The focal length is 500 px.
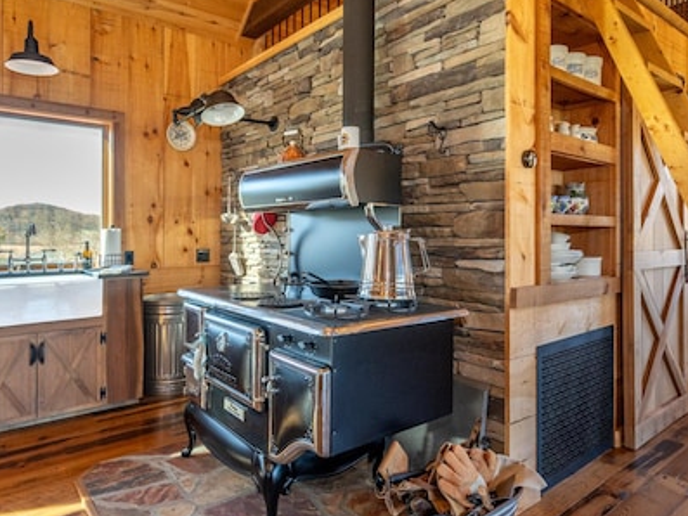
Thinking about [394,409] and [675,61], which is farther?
[675,61]

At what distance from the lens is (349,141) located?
2.57 metres

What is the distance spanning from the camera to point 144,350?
3.63 m

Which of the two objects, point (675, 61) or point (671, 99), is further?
point (675, 61)

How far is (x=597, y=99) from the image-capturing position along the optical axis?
305 cm

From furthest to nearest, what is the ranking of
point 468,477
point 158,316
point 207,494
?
point 158,316
point 207,494
point 468,477

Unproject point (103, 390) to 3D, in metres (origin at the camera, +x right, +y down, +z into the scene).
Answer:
(-1.71, 0.94, 3.31)

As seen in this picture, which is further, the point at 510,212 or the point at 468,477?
the point at 510,212

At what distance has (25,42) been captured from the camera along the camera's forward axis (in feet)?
10.7

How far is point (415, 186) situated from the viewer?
266 cm

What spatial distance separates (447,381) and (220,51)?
3.55 metres

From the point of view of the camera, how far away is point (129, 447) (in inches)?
109

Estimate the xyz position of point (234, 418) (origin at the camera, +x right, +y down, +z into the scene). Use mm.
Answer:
(-514, 750, 2245)

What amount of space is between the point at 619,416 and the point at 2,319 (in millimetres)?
3745

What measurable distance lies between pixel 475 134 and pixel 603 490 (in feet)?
5.93

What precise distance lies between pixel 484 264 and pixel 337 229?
0.87m

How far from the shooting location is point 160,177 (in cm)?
404

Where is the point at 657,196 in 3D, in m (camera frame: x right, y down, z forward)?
(1.87, -0.36, 3.29)

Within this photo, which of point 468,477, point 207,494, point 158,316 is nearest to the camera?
point 468,477

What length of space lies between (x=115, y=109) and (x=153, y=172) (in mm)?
542

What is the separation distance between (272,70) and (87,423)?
2860 millimetres

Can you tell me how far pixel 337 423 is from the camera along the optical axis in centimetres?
180

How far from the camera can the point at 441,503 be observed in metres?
1.86
